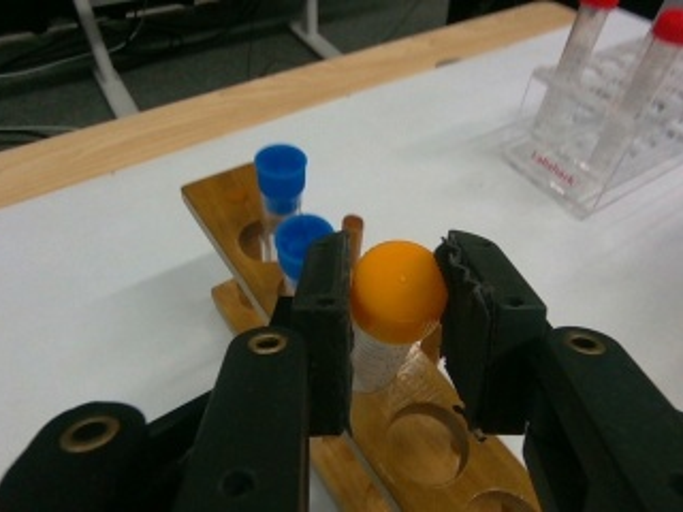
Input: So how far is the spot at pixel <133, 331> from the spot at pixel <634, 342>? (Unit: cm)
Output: about 27.0cm
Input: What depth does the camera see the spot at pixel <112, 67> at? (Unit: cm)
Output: about 148.2cm
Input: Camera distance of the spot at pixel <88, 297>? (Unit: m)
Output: about 0.258m
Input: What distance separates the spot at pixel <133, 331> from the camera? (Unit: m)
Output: about 0.245m
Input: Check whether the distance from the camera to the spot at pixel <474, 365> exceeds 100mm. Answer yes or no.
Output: no
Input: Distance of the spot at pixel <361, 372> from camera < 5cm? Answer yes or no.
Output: no
